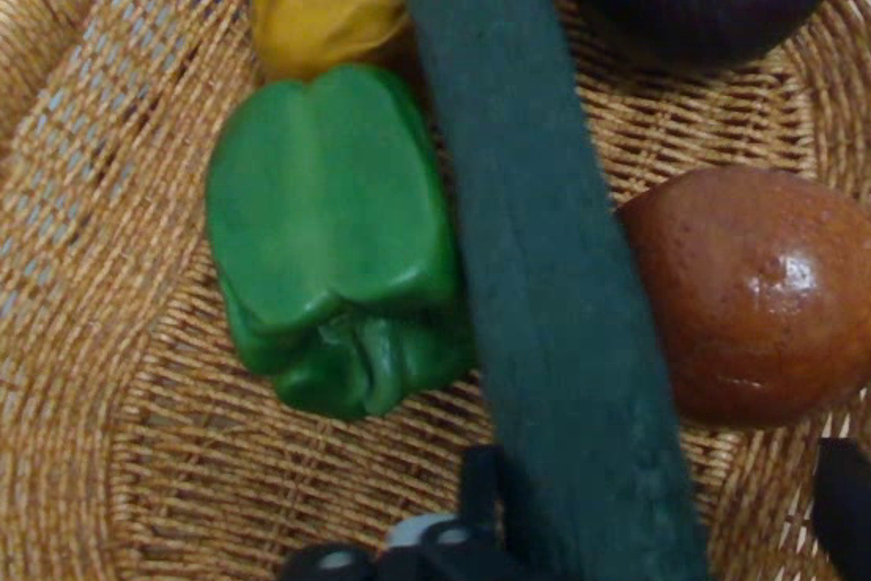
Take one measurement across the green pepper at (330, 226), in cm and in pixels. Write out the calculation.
Real span ≈ 8.9 cm
Opposite edges: (297, 81), (373, 415)
Apparent span = sqrt((373 - 297)^2 + (415 - 81)^2) = 343 px
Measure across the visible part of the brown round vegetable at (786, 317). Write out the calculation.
Real span ≈ 6.0 cm
Opposite edges: (742, 166), (814, 410)
Apparent span = sqrt((814 - 742)^2 + (410 - 166)^2) = 254 px
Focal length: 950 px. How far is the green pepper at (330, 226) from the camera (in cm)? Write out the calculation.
Depth = focal length * real span / apparent span = 950 * 8.9 / 343 = 24.7 cm
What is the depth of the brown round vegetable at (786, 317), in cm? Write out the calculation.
Depth = focal length * real span / apparent span = 950 * 6.0 / 254 = 22.4 cm
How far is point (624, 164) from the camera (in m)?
0.30
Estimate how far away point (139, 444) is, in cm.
27.7
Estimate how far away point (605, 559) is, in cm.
16.7
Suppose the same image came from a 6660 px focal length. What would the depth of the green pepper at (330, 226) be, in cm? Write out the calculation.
Depth = focal length * real span / apparent span = 6660 * 8.9 / 343 = 172.8 cm
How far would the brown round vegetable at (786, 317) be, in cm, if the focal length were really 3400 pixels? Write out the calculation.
Depth = focal length * real span / apparent span = 3400 * 6.0 / 254 = 80.3 cm
